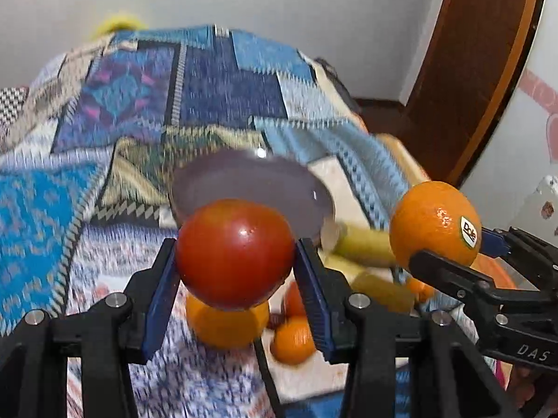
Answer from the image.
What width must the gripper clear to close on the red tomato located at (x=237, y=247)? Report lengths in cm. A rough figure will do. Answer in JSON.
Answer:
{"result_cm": 4}
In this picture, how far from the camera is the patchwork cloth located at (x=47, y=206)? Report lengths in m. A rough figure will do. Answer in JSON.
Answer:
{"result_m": 0.29}
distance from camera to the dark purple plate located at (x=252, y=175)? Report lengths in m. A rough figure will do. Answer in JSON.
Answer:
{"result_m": 0.38}
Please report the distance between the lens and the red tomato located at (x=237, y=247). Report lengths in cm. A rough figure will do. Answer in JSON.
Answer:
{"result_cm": 10}
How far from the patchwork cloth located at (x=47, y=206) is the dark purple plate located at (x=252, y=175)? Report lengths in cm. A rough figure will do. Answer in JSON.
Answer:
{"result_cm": 27}
